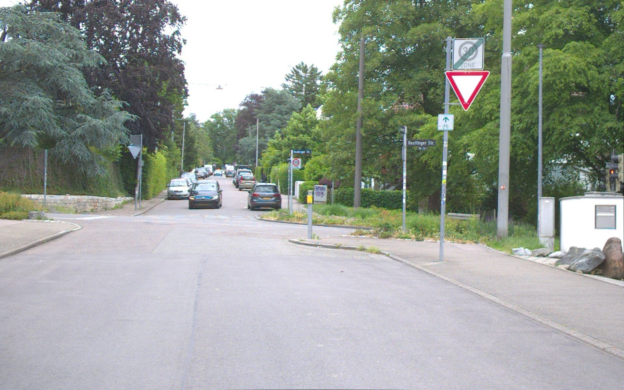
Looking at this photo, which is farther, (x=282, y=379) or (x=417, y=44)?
(x=417, y=44)

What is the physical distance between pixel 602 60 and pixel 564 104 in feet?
8.78

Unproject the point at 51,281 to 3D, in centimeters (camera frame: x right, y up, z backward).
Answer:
(-379, -132, -1633)

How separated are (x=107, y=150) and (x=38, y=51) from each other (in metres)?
13.3

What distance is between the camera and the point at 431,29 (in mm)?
55017

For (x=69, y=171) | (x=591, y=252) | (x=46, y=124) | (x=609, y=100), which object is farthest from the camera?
(x=69, y=171)

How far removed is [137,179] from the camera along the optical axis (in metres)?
78.2

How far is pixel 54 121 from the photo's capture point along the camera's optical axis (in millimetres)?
53759

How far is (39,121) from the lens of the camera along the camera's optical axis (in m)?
53.0

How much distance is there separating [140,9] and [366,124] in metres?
20.5

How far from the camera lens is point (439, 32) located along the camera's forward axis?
56.3m

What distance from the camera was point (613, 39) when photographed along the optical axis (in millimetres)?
45451

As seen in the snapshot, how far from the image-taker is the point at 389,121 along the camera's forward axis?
5559 centimetres

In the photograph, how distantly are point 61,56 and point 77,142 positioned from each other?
4.50 meters

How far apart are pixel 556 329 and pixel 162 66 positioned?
63.6 meters

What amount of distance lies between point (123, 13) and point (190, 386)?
63966 mm

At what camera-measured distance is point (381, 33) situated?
56533 mm

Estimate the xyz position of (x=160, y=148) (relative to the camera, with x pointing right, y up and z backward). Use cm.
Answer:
(-1010, 286, -7522)

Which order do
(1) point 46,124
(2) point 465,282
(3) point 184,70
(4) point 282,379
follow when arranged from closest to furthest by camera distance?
(4) point 282,379 → (2) point 465,282 → (1) point 46,124 → (3) point 184,70

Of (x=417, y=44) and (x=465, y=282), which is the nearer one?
(x=465, y=282)

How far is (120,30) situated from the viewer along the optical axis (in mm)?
71681

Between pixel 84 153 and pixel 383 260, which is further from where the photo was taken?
pixel 84 153

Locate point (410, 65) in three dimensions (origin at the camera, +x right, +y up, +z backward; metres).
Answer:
(5.22, 6.48, -57.90)
